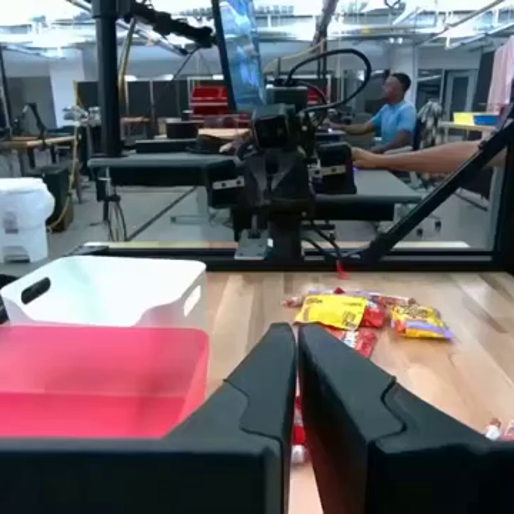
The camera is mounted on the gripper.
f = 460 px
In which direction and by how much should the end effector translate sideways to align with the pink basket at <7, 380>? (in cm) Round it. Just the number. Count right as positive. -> -24
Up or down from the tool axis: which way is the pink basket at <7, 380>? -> down
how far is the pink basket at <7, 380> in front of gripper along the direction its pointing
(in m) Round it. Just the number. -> 0.26
